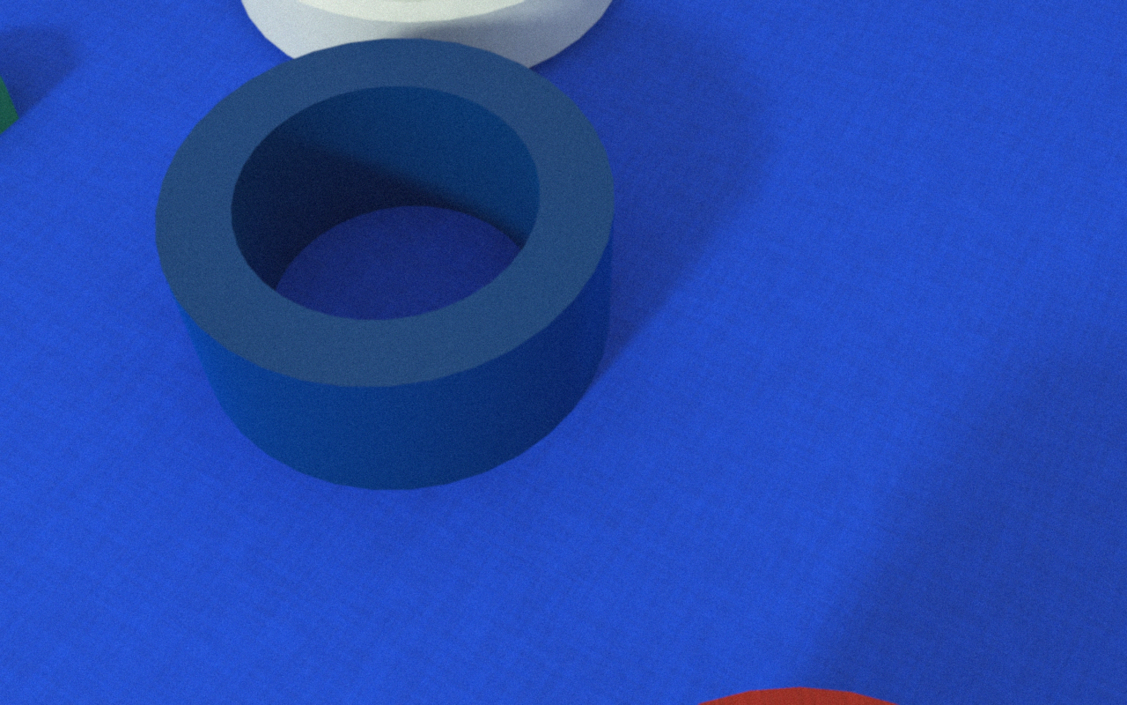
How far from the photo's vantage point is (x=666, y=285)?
0.365 meters

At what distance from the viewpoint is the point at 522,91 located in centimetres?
34.1

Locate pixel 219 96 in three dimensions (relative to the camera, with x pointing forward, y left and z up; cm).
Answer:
(40.7, 10.8, 8.0)

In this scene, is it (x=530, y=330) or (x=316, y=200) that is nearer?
(x=530, y=330)

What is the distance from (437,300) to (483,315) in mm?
65

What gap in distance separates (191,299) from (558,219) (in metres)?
0.089

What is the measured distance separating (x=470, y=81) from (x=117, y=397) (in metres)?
0.125

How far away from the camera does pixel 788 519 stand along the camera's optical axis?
0.323 metres

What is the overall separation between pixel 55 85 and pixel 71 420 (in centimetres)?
12.8

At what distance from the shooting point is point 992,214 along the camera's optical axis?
379 millimetres

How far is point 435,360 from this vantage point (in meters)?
0.293

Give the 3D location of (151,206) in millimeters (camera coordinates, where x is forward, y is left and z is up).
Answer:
(382, 121, 43)

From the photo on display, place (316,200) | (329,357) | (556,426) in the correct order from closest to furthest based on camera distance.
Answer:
(329,357) < (556,426) < (316,200)

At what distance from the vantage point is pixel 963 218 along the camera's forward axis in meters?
0.378

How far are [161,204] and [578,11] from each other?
0.152m

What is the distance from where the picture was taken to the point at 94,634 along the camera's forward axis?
12.08 inches

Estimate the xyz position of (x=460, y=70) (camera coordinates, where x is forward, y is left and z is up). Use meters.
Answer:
(0.345, 0.027, 0.075)

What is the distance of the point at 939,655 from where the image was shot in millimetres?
303

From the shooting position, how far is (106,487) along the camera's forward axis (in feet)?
1.080

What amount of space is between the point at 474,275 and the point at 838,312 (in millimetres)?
102

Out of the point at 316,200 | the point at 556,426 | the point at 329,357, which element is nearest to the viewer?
the point at 329,357

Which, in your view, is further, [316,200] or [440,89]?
[316,200]
